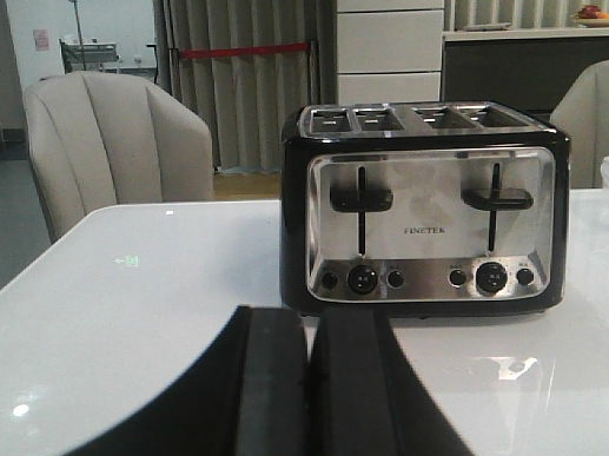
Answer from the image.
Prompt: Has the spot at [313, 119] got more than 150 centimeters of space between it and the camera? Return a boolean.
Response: false

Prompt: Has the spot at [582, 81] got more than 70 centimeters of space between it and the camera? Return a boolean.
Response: true

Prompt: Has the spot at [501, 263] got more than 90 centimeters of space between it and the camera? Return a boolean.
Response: false

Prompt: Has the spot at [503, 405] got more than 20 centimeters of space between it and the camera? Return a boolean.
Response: true

